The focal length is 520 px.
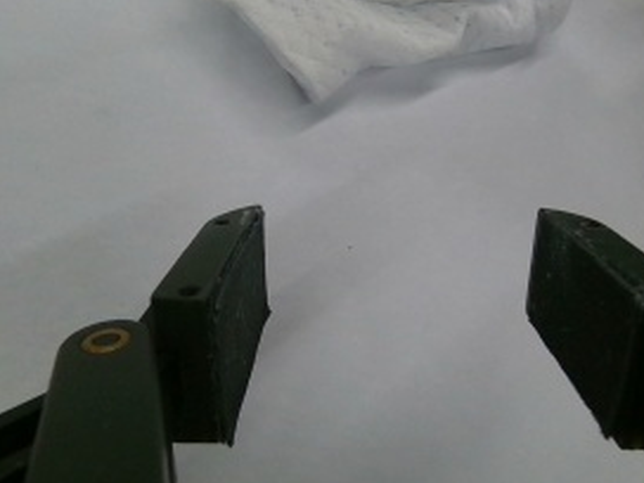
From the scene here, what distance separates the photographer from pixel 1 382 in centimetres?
11.8

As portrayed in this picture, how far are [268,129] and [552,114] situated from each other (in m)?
0.12

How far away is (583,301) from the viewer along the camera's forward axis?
0.08 meters

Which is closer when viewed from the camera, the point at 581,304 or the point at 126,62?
the point at 581,304

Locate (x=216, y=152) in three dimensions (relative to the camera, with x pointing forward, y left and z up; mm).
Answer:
(154, 31, 26)

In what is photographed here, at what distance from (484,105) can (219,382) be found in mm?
161

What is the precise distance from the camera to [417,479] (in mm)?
134

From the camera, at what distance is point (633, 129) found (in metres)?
0.22

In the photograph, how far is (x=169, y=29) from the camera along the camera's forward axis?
0.545ft

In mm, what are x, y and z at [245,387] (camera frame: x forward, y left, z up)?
(90, 13, -25)

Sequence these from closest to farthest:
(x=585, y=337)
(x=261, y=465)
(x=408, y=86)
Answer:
(x=585, y=337) < (x=261, y=465) < (x=408, y=86)

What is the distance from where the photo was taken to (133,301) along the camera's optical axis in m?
0.13

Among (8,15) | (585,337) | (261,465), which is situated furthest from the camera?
(8,15)

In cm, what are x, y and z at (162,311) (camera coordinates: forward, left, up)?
(7.3, 2.2, -1.0)

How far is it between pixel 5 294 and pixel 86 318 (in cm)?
1.9

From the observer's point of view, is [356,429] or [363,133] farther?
[363,133]

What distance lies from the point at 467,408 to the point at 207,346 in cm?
9.9

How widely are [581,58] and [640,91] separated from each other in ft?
0.11

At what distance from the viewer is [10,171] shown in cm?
13.6

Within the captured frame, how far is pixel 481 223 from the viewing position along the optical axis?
0.17m

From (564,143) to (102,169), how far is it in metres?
0.17

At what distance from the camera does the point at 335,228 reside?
0.16 m

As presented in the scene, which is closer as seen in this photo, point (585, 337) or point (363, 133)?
point (585, 337)
